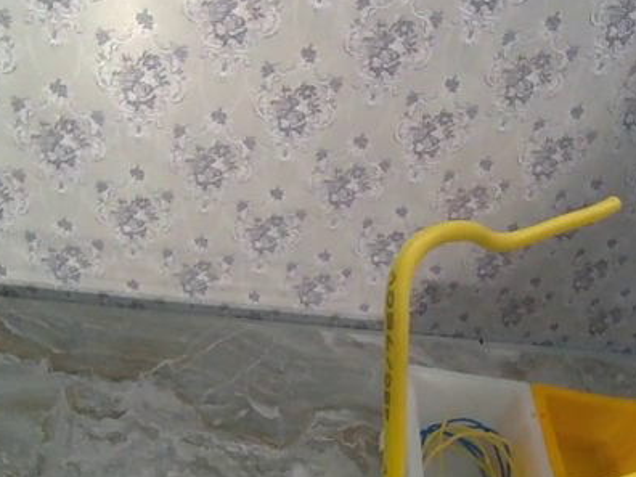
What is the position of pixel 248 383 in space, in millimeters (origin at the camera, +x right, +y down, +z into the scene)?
(-64, 133, 578)

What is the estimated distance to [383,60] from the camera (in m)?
0.490

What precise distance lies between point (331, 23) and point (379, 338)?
32.6 centimetres

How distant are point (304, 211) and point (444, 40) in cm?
19.0

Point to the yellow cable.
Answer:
(400, 339)

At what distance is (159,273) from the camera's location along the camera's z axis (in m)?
0.615

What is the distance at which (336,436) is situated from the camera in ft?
1.816

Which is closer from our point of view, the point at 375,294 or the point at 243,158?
the point at 243,158

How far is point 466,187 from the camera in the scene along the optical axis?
57.3 centimetres

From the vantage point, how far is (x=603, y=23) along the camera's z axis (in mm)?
480

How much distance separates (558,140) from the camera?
1.792 feet

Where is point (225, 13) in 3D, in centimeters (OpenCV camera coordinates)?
(-6.4, -15.7, 46.2)

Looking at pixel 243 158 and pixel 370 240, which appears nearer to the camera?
pixel 243 158

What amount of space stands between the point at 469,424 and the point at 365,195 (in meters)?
0.227

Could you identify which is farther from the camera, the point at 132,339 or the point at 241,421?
the point at 132,339

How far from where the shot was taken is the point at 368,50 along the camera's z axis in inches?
19.07

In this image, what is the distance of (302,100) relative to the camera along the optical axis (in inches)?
20.01

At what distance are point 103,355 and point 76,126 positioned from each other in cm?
19.9
